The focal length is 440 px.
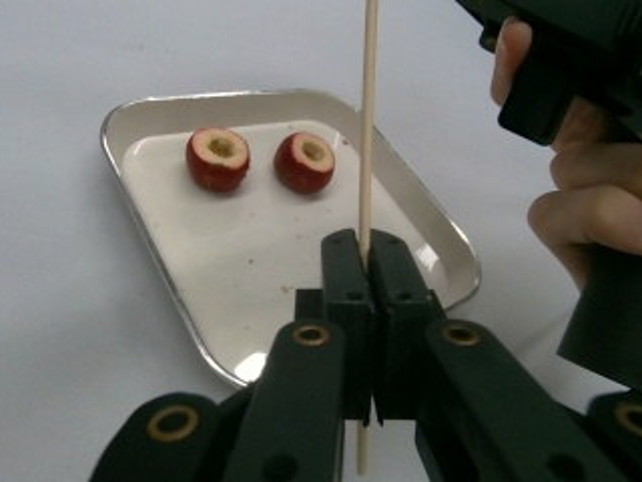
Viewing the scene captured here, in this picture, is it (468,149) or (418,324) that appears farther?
(468,149)

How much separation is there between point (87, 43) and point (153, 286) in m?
0.158

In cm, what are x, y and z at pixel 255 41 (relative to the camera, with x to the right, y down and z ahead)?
(-4.6, -14.0, 30.4)

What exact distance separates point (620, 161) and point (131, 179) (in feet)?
0.603

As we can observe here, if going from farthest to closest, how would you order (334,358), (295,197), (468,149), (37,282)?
(468,149) > (295,197) > (37,282) > (334,358)

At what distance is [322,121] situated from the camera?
0.270m

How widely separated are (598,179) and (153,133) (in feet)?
0.612

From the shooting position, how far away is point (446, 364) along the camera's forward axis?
0.061 m

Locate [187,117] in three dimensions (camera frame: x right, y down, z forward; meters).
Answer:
(-0.067, -0.062, 0.217)

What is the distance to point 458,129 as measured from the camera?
34.2cm

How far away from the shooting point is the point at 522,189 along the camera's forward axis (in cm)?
32.2

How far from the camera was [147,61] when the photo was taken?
0.811 feet

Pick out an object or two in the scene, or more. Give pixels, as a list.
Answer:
- wooden skewer [368,129]

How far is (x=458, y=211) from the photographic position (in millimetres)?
276

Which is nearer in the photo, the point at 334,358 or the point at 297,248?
the point at 334,358

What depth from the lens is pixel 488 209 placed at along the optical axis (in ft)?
0.950

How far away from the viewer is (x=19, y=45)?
0.217m

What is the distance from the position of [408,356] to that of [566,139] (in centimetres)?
12.5
